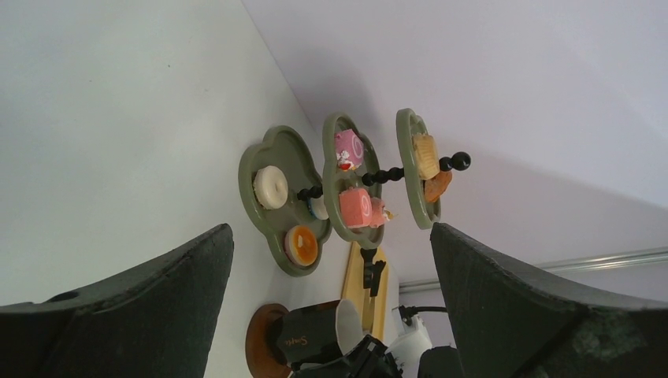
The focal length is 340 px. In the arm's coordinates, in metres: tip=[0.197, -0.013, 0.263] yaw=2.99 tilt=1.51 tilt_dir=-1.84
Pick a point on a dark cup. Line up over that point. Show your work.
Dark cup: at (316, 332)
Going straight down, the gripper lands at: (19, 300)
Offset right in the picture ≈ 0.267 m
Offset up in the picture ≈ 0.006 m, ignoring height (the point only appears below the landing spot because of the viewpoint)
Picture right, in the arm's axes = (cos(yaw), sin(yaw)) = (cos(2.99), sin(2.99)) = (-0.989, 0.151)
Picture up, in the arm's axes = (-sin(yaw), cos(yaw)) = (-0.151, -0.989)
Move = offset right × picture right + offset up × picture up = 0.267 × (-0.989, 0.151) + 0.006 × (-0.151, -0.989) = (-0.265, 0.034) m
Goal = tip + move = (0.197, -0.013) + (-0.265, 0.034) = (-0.068, 0.021) m
Length of the move = √((-0.265)² + 0.034²) = 0.267 m
Already lined up (within 0.02 m)? 0.267 ≥ 0.02, so no
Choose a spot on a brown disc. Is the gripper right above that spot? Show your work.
Brown disc: at (263, 361)
Going straight down, the gripper lands at: (19, 300)
Offset right in the picture ≈ 0.284 m
Offset up in the picture ≈ -0.021 m
Picture right, in the arm's axes = (cos(yaw), sin(yaw)) = (cos(2.99), sin(2.99)) = (-0.989, 0.151)
Picture up, in the arm's axes = (-sin(yaw), cos(yaw)) = (-0.151, -0.989)
Move = offset right × picture right + offset up × picture up = 0.284 × (-0.989, 0.151) + (-0.021) × (-0.151, -0.989) = (-0.278, 0.064) m
Goal = tip + move = (0.197, -0.013) + (-0.278, 0.064) = (-0.081, 0.051) m
Length of the move = √((-0.278)² + 0.064²) = 0.285 m
Lined up (within 0.02 m)? 0.285 ≥ 0.02, so no
